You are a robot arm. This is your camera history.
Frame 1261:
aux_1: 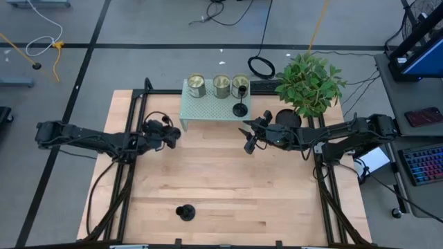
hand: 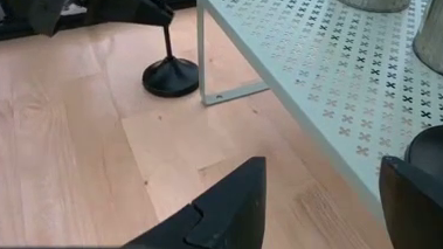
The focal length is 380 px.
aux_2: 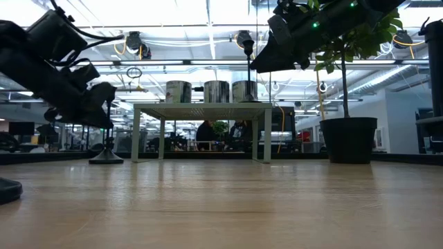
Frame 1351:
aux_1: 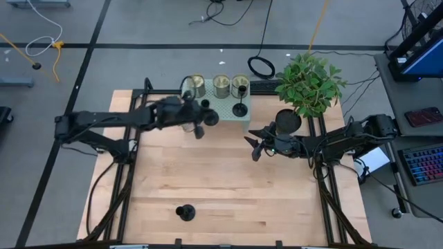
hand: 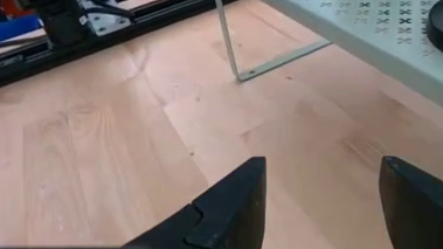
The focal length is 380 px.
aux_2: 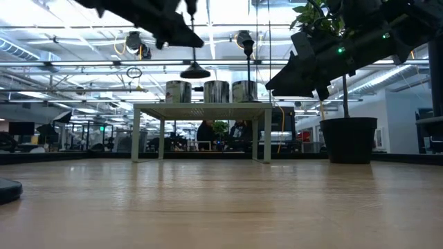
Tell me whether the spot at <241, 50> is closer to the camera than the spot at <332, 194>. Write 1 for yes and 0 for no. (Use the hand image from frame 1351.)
0
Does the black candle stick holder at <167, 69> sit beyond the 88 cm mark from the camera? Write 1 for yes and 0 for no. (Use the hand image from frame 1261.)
0
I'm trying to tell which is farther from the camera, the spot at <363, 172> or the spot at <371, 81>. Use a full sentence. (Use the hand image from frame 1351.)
Comparing the spot at <363, 172> with the spot at <371, 81>, the object at greater depth is the spot at <371, 81>.
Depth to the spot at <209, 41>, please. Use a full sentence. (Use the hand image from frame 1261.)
The spot at <209, 41> appears at a camera distance of 52.2 cm.
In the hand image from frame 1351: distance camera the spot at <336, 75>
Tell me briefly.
The depth at the spot at <336, 75> is 38.9 cm.
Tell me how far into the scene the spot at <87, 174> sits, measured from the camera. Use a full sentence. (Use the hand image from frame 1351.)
The camera is separated from the spot at <87, 174> by 36.6 cm.
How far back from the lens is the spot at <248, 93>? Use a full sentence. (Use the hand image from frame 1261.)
In camera coordinates, the spot at <248, 93> has a depth of 43.9 cm.
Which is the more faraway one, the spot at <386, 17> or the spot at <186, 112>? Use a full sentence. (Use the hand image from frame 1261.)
Between the spot at <386, 17> and the spot at <186, 112>, the object deeper in the scene is the spot at <186, 112>.
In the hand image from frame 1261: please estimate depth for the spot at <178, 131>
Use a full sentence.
Looking through the camera, the spot at <178, 131> is about 39.8 cm away.
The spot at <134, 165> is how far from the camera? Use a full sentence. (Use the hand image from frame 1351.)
As far as I can tell, the spot at <134, 165> is 36.1 cm from the camera.
